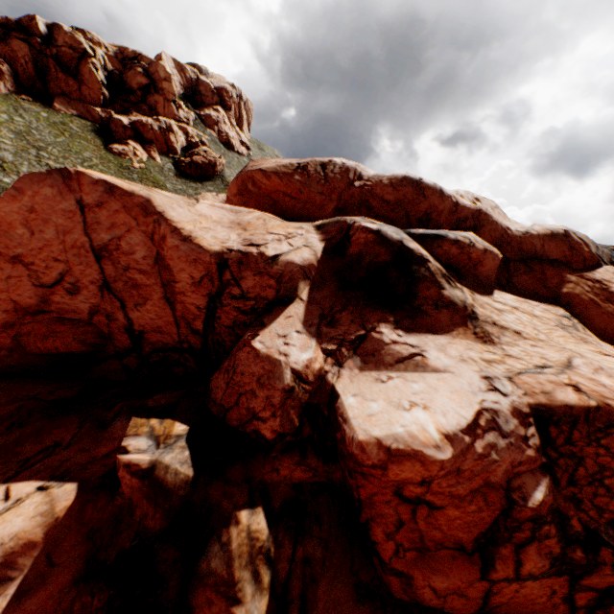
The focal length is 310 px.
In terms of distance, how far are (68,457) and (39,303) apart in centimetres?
918

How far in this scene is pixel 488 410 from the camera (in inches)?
448

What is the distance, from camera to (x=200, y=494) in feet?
35.4

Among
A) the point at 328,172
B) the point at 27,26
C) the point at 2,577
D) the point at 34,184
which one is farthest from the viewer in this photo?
the point at 27,26

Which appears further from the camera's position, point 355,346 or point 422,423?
point 355,346

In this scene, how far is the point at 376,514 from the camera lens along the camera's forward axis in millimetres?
10945

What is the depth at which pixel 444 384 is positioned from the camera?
1260 centimetres

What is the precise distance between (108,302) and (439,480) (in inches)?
717

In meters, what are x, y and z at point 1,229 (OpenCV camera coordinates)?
(-15.83, -4.00, 15.91)

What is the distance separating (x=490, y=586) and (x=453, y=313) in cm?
1109

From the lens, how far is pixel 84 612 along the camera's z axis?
9602mm

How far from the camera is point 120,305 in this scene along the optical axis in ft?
57.4

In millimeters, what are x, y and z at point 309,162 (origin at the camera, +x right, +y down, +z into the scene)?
(195, -11743, 24969)

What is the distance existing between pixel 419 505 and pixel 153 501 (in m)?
9.07

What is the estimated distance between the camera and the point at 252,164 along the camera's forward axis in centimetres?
2811

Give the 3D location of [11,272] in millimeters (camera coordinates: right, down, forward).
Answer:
(-15651, -1801, 16234)

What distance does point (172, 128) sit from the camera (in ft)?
188

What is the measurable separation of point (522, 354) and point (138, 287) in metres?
20.1

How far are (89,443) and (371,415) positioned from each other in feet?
38.8

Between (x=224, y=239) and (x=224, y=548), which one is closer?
(x=224, y=548)

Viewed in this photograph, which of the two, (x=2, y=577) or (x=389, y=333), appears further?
(x=389, y=333)

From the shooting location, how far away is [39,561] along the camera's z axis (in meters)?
10.3

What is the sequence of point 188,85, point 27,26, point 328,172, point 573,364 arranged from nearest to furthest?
point 573,364 < point 328,172 < point 27,26 < point 188,85
